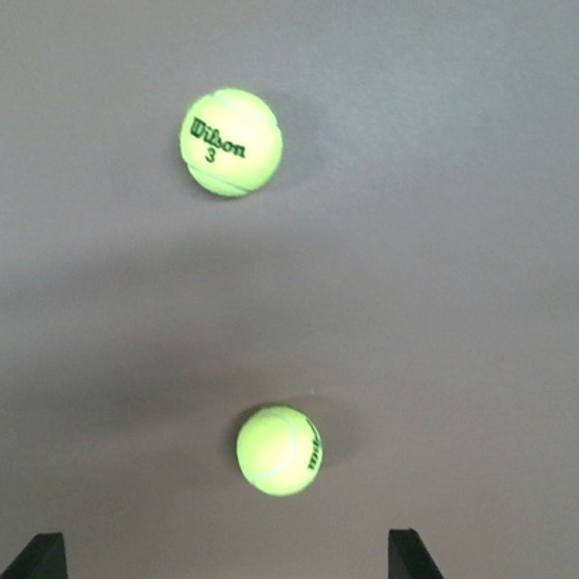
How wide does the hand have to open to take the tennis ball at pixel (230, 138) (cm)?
The tennis ball at pixel (230, 138): about 6.3 cm.
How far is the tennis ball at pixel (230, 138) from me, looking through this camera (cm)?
34.3 cm.
